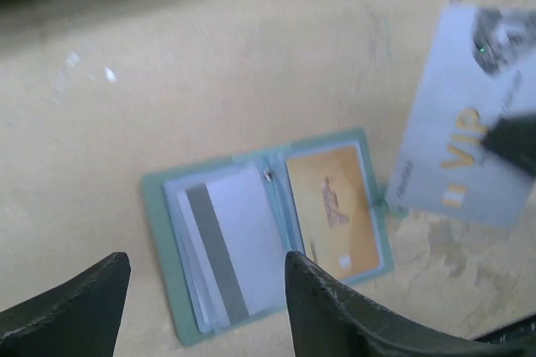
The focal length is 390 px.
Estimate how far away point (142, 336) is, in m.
0.223
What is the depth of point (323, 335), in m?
0.094
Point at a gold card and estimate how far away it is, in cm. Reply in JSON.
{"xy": [337, 226], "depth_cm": 26.5}
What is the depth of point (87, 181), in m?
0.217
